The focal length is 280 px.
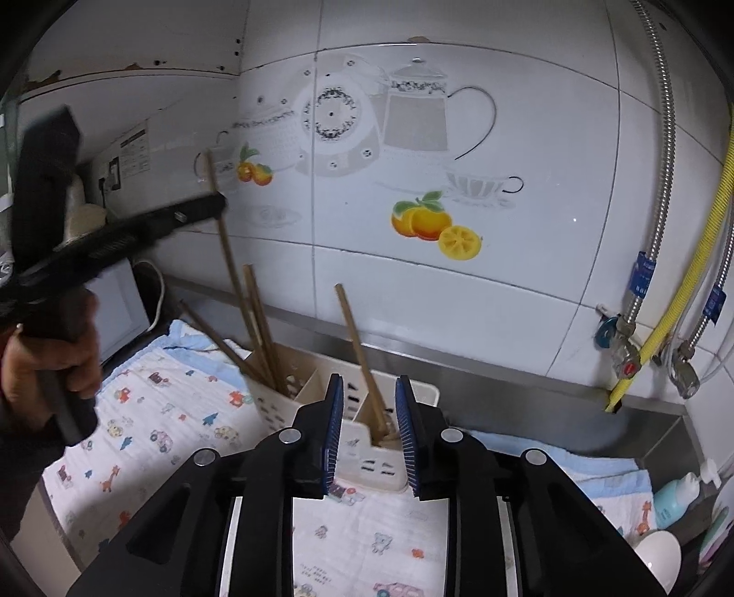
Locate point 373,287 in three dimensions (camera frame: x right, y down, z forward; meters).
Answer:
(0.009, -0.030, 0.345)

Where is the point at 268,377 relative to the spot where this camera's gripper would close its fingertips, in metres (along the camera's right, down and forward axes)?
(-0.112, 0.037, 0.173)

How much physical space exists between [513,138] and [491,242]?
11.2 centimetres

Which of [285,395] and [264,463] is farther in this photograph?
[285,395]

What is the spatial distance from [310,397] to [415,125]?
0.307 m

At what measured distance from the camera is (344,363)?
0.284m

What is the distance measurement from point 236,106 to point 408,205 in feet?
0.910

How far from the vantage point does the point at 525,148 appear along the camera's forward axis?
20.4 cm

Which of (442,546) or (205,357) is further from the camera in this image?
(205,357)

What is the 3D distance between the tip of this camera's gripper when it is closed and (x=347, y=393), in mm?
184

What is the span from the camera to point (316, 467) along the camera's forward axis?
6.8 centimetres

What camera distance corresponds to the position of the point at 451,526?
50 millimetres

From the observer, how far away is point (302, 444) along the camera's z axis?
7.5cm

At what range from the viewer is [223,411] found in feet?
1.223

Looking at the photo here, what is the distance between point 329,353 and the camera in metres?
0.390

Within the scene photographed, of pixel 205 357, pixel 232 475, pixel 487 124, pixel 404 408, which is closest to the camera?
pixel 232 475

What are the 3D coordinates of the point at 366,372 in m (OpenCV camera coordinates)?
(0.000, 0.057, 0.269)

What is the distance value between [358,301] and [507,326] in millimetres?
188

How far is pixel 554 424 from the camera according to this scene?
0.310 m

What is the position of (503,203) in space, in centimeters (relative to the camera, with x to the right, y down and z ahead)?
(13.6, -10.8, 24.1)

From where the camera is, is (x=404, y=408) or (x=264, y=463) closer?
(x=264, y=463)

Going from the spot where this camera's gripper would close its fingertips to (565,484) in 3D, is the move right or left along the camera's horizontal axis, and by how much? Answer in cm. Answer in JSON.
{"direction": "right", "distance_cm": 5.3}

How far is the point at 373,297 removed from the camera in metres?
0.353

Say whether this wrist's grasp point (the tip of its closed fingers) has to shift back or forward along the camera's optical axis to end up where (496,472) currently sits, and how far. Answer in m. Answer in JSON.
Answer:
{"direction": "back", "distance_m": 0.067}

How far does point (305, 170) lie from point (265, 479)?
1.056ft

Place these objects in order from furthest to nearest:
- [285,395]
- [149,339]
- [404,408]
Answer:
[149,339], [285,395], [404,408]

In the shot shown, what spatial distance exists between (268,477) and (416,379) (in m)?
0.309
